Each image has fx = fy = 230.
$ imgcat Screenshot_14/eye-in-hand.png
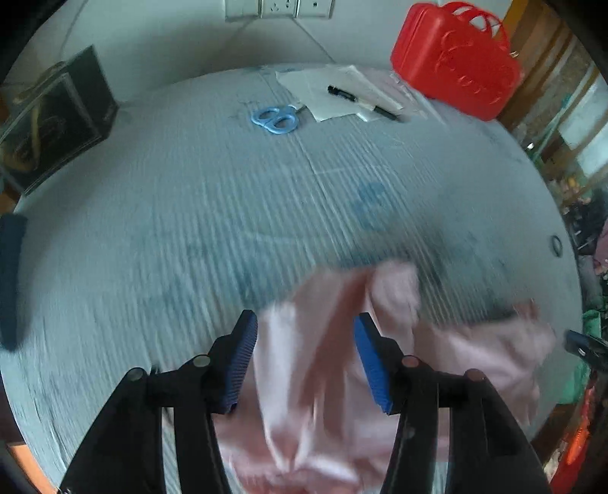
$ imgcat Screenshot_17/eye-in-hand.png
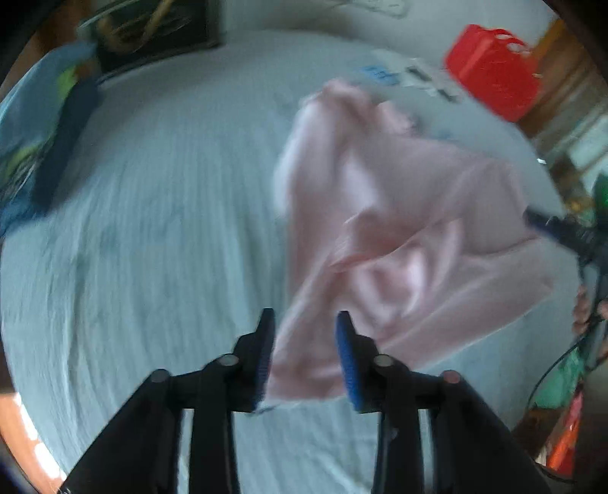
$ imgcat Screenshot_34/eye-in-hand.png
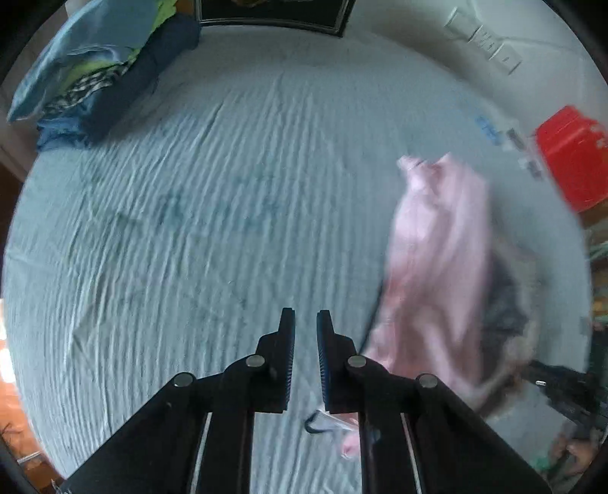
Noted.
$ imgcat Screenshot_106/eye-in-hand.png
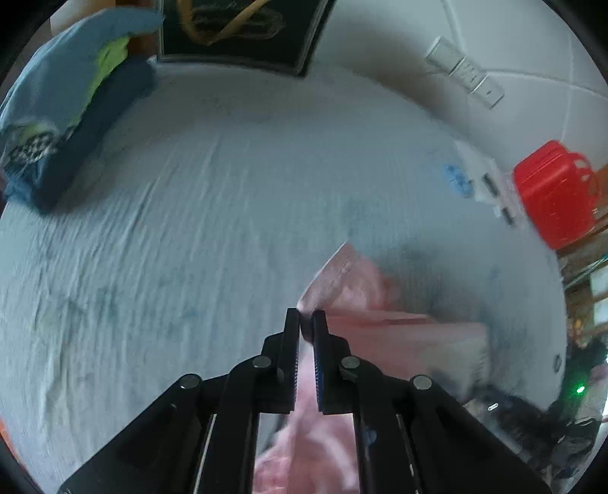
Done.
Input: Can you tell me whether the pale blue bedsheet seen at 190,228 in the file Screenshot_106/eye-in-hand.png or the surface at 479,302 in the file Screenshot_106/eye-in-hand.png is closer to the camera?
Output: the pale blue bedsheet seen at 190,228 in the file Screenshot_106/eye-in-hand.png
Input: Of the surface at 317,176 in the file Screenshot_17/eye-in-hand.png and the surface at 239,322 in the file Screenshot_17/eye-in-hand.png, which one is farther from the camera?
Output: the surface at 317,176 in the file Screenshot_17/eye-in-hand.png
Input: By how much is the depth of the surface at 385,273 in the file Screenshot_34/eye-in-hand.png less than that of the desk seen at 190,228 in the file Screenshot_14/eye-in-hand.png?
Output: 62 millimetres
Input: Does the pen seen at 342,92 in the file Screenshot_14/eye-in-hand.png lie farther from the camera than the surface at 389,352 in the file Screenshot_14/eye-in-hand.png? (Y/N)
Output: Y
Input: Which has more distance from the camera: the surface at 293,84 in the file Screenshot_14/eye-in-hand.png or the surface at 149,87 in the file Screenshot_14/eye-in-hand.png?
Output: the surface at 149,87 in the file Screenshot_14/eye-in-hand.png
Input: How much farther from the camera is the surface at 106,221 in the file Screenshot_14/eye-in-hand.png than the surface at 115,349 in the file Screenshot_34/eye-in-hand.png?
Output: 99 millimetres
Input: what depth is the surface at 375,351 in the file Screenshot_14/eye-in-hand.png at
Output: 88 millimetres
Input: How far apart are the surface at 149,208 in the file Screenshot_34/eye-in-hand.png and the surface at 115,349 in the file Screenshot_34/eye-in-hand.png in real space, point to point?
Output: 110 millimetres
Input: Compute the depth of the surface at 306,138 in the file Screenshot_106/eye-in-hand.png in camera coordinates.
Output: 244 millimetres
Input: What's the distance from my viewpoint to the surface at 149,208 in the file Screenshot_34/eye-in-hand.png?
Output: 150 millimetres
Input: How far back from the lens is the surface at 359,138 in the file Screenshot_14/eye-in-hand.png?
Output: 299 millimetres
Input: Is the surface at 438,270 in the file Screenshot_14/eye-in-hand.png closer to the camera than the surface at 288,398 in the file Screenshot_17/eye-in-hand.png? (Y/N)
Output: N
